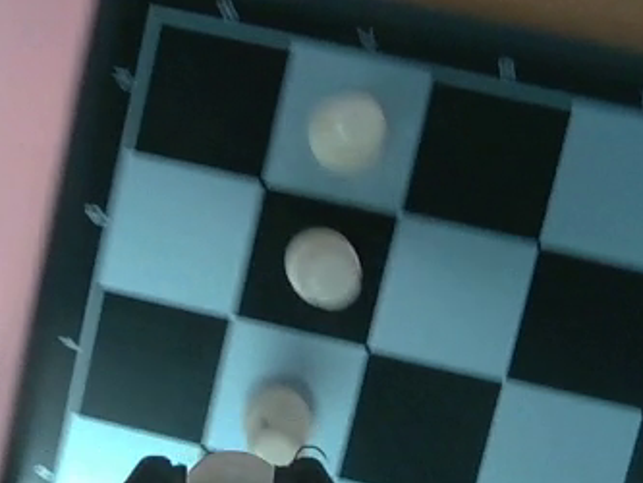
Prompt: How far is the point at x=360, y=169 from me, looking through this camera? Measure in inches. No need to be exact. Just the number.
Response: 7

Prompt: Tell me how far into the scene the point at x=307, y=441 sits, measured from the camera. Measure in inches. No need to be exact. Just the number.
Response: 7

Prompt: How much distance lies between the point at x=392, y=138 and the point at x=307, y=441, point to point? Measure in inches. No need to be exact. Just the number.
Response: 3

Prompt: Judging from the image, how far is the point at x=435, y=172 from the point at x=279, y=375? Measure in inches. No need to be exact. Just the number.
Response: 2

Prompt: Estimate how far from the lens the point at x=228, y=261 is. Measure in inches. No need to be exact. Just the number.
Response: 7

Prompt: At what distance from the camera does the point at x=553, y=186 appear? Measure in inches. No need to be exact. Just the number.
Response: 7

